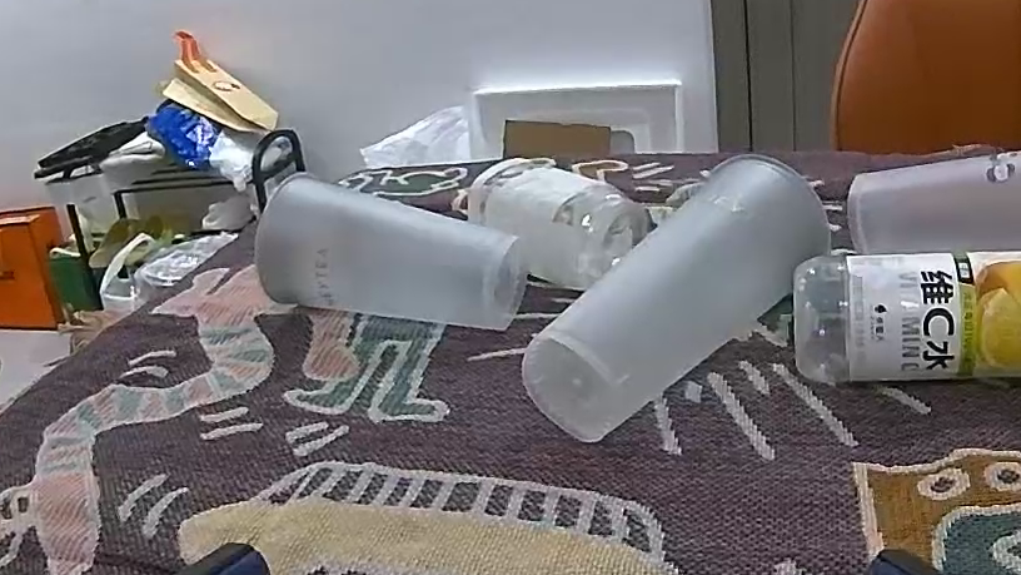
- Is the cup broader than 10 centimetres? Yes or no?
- no
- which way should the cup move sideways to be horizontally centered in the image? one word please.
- left
